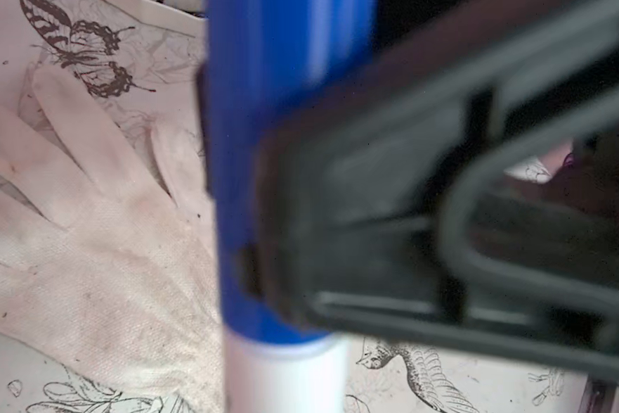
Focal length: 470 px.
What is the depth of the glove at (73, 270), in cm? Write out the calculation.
Real size ≈ 11.1 cm
Edge pixels: (39, 350), (129, 145)
Size in pixels = √((129 - 39)² + (350 - 145)²) = 224 px
Distance from the camera = focal length × real size / size in pixels = 470 × 11.1 / 224 = 23.3 cm
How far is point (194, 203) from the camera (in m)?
0.271
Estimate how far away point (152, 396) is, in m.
0.226
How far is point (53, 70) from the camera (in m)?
0.256
